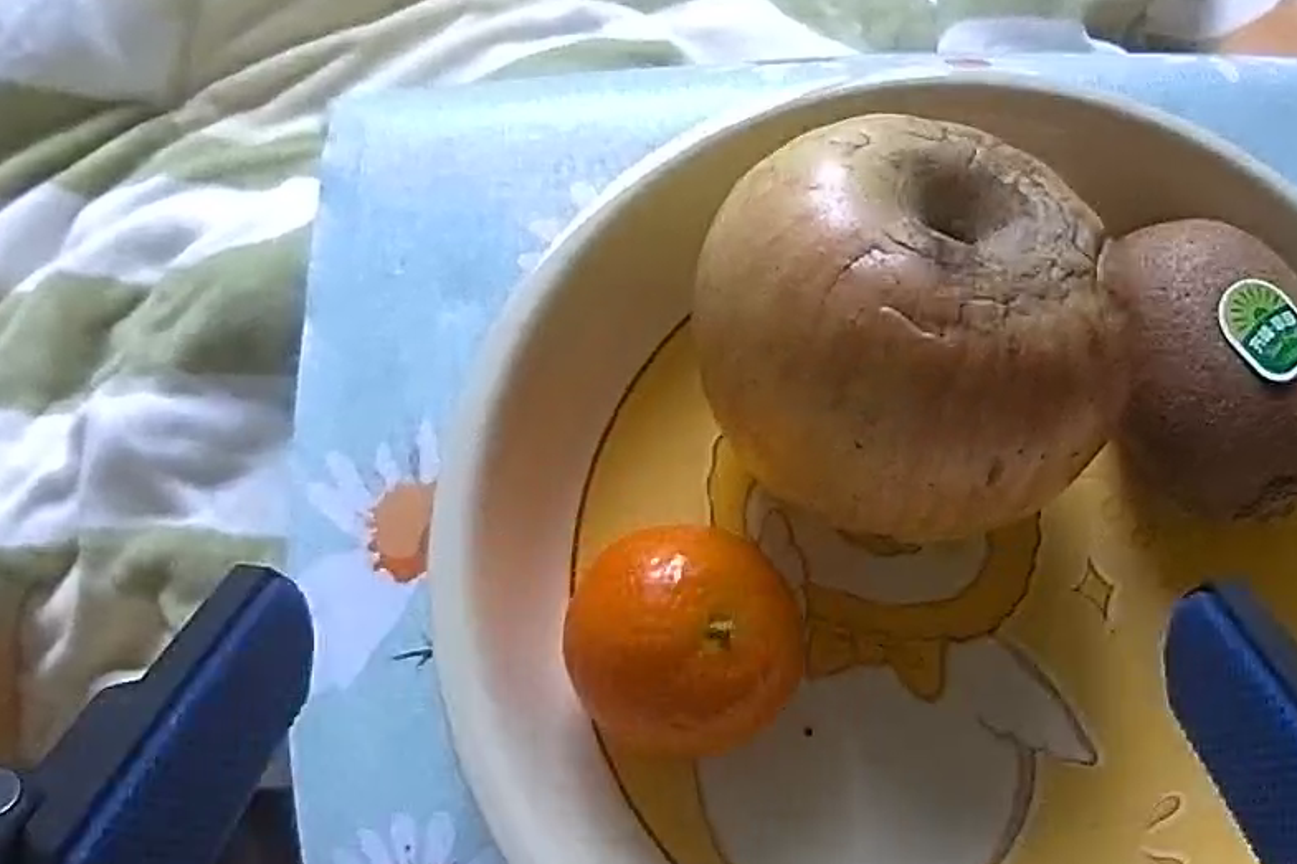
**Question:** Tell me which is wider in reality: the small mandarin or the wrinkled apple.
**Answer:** wrinkled apple

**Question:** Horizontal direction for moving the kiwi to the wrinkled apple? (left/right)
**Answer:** left

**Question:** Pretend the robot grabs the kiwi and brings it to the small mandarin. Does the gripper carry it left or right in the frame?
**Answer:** left

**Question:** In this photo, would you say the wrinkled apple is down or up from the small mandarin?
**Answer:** up

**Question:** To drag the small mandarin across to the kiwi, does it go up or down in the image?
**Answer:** up

